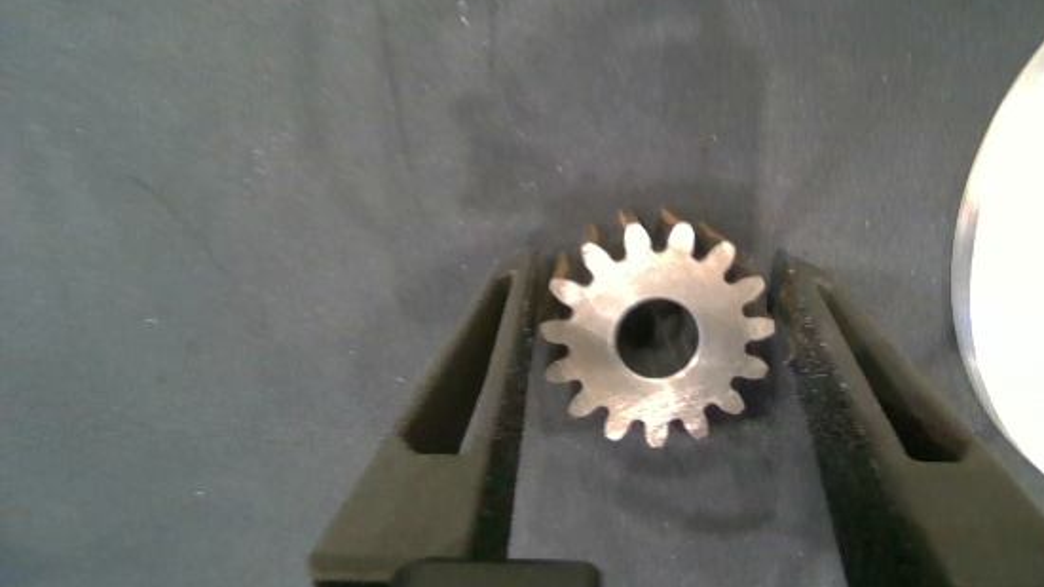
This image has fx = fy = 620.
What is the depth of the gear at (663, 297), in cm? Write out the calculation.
Physical span ~ 3.8 cm
Edge pixels: (641, 421), (677, 221)
Span in pixels = sqrt((677 - 641)**2 + (421 - 221)**2) = 203 px
Distance from the camera = focal length * physical span / span in pixels = 620 * 3.8 / 203 = 11.6 cm
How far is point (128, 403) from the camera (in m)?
0.14
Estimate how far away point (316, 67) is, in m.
0.12
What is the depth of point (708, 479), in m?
0.15
